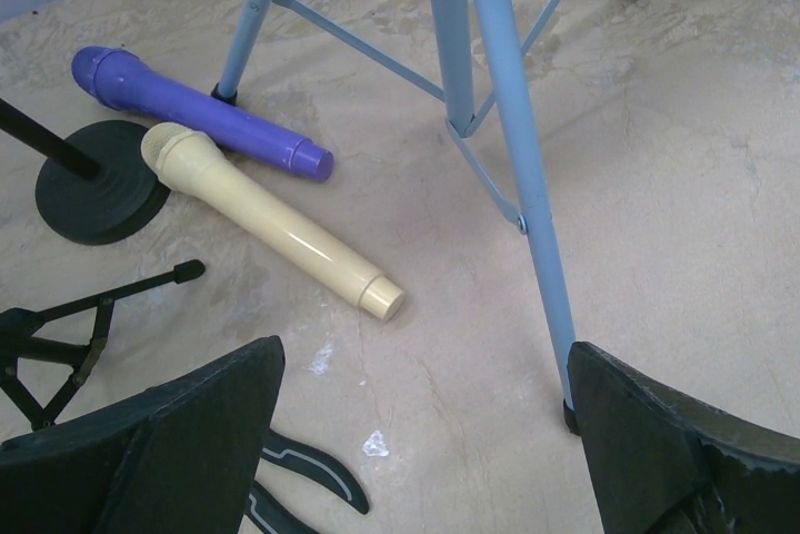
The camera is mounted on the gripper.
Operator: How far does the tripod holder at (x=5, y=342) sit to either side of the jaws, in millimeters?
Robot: Left by 247 millimeters
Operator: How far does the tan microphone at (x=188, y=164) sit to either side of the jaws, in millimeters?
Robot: Left by 185 millimeters
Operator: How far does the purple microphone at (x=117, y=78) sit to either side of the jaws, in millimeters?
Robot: Left by 261 millimeters
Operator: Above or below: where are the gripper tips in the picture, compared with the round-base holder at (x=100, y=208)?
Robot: Below
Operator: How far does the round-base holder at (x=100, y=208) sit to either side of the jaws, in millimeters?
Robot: Left by 267 millimeters
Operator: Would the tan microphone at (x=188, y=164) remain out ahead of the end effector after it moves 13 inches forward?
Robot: No
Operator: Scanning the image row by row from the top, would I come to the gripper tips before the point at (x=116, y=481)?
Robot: Yes
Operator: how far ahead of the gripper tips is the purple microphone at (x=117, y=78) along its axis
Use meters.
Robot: 0.290 meters
